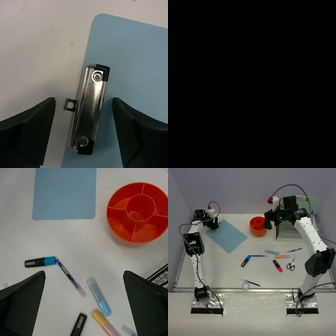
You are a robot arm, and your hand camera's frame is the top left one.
Depth reading at the pale blue clipboard at (x=143, y=67)?
1. 6 centimeters
2. 10 centimeters
3. 15 centimeters
4. 4 centimeters
Answer: 3.
camera to the desk at (x=18, y=49) distance pls
1. 46 centimeters
2. 9 centimeters
3. 26 centimeters
4. 15 centimeters
Answer: 4.
In terms of distance from the camera, does the spot at pixel (x=72, y=100) exceed the spot at pixel (x=21, y=121)?
1. Yes
2. No
Answer: 1.
What's the distance to the spot at pixel (x=24, y=123) from the camera position?
1. 15 centimeters
2. 8 centimeters
Answer: 2.
please estimate depth for the spot at pixel (x=53, y=38)
1. 10 centimeters
2. 15 centimeters
3. 7 centimeters
4. 5 centimeters
Answer: 2.
